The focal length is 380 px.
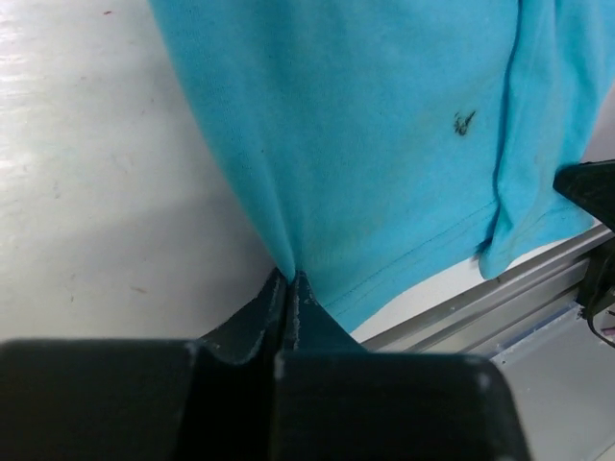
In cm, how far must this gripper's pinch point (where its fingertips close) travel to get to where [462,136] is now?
9.9

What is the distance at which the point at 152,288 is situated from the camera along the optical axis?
12.8cm

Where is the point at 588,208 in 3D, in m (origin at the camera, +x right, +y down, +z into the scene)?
(0.151, -0.013, 0.199)

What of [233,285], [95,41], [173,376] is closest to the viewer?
[173,376]

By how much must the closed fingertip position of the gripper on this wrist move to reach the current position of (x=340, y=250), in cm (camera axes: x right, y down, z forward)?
(2.0, -1.0, 0.8)

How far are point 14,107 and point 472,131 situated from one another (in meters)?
0.166

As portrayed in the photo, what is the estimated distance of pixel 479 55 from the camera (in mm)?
148

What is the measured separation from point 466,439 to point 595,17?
0.687ft

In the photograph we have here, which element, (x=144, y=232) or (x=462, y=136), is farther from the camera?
(x=462, y=136)

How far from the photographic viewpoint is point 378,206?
15.8 centimetres

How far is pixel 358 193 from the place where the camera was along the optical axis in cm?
15.1

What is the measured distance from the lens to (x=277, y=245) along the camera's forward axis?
14.1 centimetres

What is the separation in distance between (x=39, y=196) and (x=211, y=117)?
5.2 centimetres

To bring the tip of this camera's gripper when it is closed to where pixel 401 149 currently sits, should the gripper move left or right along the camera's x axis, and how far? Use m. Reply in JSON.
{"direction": "right", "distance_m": 0.044}

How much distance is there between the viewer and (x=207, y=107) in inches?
4.35

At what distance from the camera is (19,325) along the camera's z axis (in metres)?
0.113

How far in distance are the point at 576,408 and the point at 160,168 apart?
538mm

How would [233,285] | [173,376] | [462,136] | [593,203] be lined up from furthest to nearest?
1. [593,203]
2. [462,136]
3. [233,285]
4. [173,376]

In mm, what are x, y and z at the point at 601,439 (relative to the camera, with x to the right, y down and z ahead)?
(461, 323, 584)

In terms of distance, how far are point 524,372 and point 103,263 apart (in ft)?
1.089

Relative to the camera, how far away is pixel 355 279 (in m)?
0.171

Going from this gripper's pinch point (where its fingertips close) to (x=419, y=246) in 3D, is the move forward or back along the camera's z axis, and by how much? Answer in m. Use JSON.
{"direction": "forward", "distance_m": 0.034}

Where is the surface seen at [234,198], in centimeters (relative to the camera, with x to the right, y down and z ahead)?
(-2.4, -1.2, 12.8)

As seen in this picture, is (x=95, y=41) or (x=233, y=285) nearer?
(x=95, y=41)

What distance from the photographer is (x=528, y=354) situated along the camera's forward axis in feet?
0.988

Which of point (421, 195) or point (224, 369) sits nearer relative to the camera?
point (224, 369)

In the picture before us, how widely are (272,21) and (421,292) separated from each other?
0.489 ft
